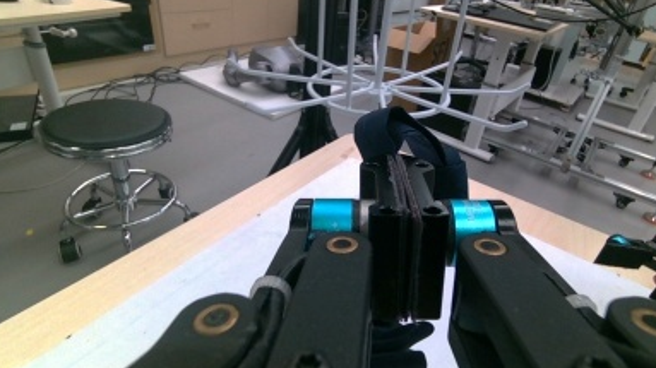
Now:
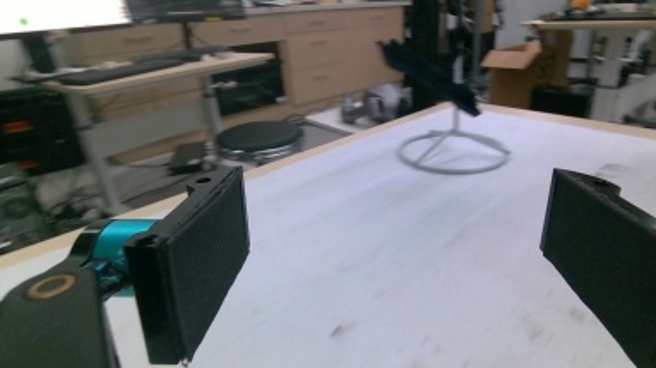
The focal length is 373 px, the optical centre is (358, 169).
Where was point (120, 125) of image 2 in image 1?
out of view
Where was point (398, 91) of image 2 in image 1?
[290, 56]
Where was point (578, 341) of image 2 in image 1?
out of view
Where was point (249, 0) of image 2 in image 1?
out of view
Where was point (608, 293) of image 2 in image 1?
on the gripper
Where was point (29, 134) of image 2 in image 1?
out of view
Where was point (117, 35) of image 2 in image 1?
out of view
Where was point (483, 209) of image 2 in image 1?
out of view
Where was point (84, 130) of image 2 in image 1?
out of view
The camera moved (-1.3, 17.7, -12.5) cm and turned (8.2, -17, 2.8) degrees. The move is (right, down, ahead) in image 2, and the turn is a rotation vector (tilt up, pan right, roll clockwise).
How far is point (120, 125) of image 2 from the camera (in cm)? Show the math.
Same point in image 1: out of view, so can't triangulate
Depth by eye ≈ 158.6 cm
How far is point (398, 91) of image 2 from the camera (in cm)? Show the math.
Same point in image 1: (290, 56)
Lens distortion: small
With the camera's turn undone = (290, 56) rotated by (-8.2, 17, -2.8) degrees = (398, 114)
Shift in y = 114 - 91 = 23 px
Pixels from centre = 114 - 169 = -55 px
Depth = (focal length × move down - pixels from centre × move ahead) / shift = (373 × 17.7 - (-55) × (-12.5)) / 23 = (6602.1 - 687.5) / 23 = 5914.6 / 23 = 257.2 cm
